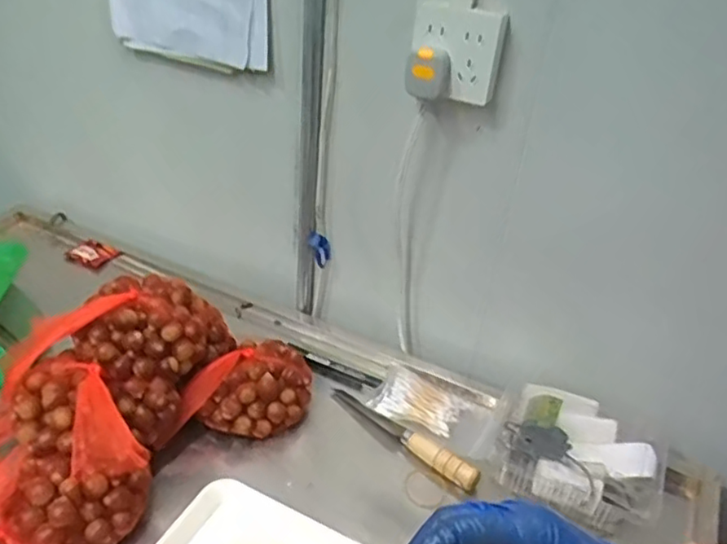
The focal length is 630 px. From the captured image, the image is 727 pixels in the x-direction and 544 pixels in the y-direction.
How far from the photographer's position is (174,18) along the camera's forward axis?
0.73 m

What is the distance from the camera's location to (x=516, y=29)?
2.353 ft

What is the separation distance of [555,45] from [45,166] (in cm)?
77.5

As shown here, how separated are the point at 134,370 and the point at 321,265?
278 mm

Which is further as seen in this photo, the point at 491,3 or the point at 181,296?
the point at 181,296

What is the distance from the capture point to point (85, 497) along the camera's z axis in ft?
1.85

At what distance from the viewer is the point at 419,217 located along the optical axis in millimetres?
734

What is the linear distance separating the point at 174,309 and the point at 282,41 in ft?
1.02

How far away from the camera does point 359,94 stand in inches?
26.44

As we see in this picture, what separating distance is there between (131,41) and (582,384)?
2.243ft

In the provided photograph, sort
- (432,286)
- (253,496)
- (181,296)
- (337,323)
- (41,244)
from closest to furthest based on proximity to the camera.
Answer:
(253,496)
(181,296)
(432,286)
(337,323)
(41,244)

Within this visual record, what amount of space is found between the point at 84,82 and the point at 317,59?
40.4cm

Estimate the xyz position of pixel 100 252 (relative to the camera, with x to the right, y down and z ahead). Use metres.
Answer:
(-0.394, -0.029, 0.948)

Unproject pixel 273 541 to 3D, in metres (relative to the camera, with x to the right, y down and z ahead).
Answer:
(-0.073, 0.219, 0.513)

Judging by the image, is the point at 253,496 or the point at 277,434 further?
the point at 277,434

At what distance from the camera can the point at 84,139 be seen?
0.94 metres

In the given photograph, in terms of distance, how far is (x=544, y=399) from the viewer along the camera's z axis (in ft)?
2.30

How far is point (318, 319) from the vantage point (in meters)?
0.87

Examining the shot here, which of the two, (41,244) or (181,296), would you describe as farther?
(41,244)

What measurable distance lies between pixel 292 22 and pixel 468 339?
0.43 meters

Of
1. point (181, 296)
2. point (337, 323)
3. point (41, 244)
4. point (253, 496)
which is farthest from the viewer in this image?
point (41, 244)

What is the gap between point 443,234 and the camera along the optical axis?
73.1 centimetres

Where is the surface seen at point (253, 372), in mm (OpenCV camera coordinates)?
(-124, 113, 711)
